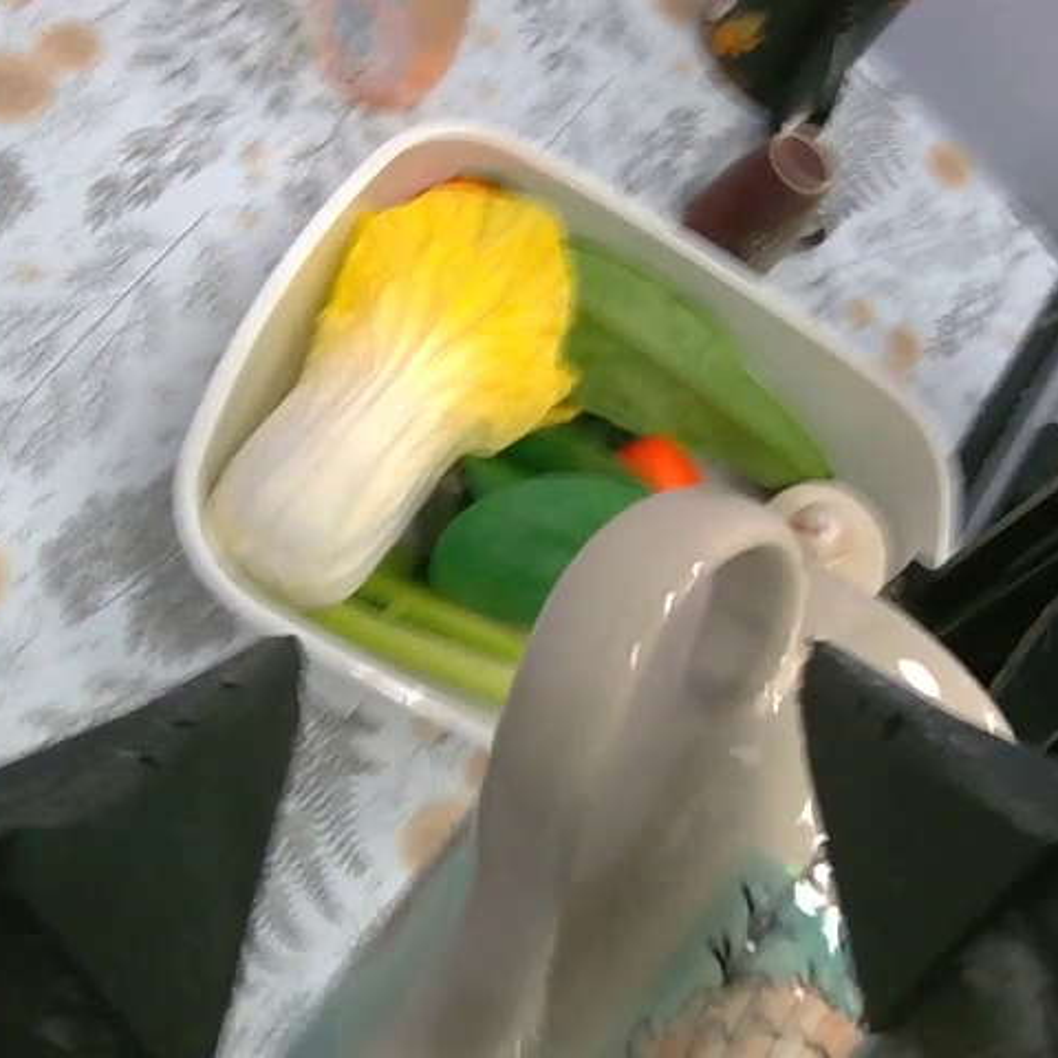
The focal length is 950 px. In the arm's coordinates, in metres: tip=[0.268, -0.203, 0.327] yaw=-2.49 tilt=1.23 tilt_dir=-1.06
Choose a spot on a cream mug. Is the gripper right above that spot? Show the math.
Cream mug: at (613, 926)
Spot straight below the gripper: (544, 658)
Gap right in the picture: about 0.014 m
Gap up in the picture: about -0.040 m
Picture right, in the arm's axes = (cos(yaw), sin(yaw)) = (cos(-2.49), sin(-2.49)) = (-0.795, -0.606)
Picture up, in the arm's axes = (-sin(yaw), cos(yaw)) = (0.606, -0.795)
Move = gap right * picture right + gap up * picture up = 0.014 * (-0.795, -0.606) + (-0.040) * (0.606, -0.795) = (-0.035, 0.023) m
New position = tip + move = (0.268, -0.203) + (-0.035, 0.023) = (0.233, -0.180) m
Length of the move = sqrt((-0.035)^2 + 0.023^2) = 0.042 m
Lined up (within 0.02 m)? 0.042 >= 0.02, so no
